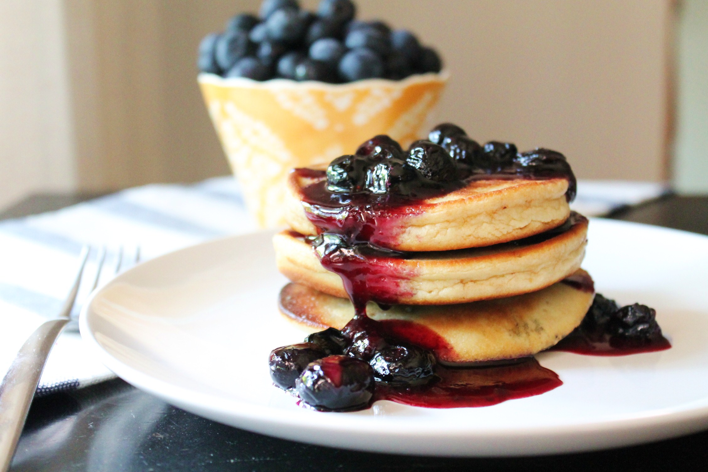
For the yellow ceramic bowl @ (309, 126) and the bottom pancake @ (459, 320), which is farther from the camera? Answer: The yellow ceramic bowl.
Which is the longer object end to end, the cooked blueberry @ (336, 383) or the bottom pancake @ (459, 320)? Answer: The bottom pancake.
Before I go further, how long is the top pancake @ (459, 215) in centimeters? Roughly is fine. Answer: 8 centimeters.
